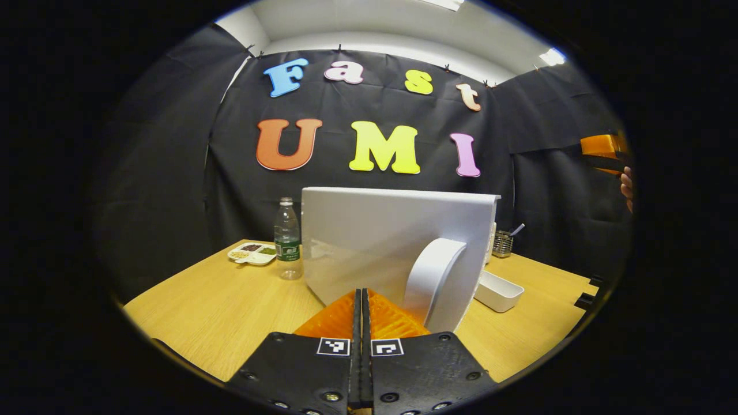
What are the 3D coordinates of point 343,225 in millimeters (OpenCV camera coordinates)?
(-26, 19, 211)

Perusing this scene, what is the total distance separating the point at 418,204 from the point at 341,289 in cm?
16.6

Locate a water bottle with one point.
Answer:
(287, 239)

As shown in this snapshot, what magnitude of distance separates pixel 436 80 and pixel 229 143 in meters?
1.26

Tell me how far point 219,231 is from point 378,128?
92.2 centimetres

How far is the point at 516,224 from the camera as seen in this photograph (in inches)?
31.98

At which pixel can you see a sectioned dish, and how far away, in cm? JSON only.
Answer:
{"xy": [252, 253], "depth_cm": 47.3}

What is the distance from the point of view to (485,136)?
84.8 cm

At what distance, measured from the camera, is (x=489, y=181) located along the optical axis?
845 millimetres

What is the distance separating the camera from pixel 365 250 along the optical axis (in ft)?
0.60

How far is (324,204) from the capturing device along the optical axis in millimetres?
246

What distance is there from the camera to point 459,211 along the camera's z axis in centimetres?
11.2

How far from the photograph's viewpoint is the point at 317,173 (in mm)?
756

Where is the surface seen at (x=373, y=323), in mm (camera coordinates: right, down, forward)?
(4, 76, 90)

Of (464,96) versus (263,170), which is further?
(464,96)

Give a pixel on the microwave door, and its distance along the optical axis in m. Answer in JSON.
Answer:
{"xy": [398, 242], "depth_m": 0.150}

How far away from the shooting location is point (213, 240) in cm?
60.0

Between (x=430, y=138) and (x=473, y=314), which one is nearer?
(x=473, y=314)

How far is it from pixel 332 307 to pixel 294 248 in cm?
30.4

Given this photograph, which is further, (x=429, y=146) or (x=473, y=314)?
(x=429, y=146)
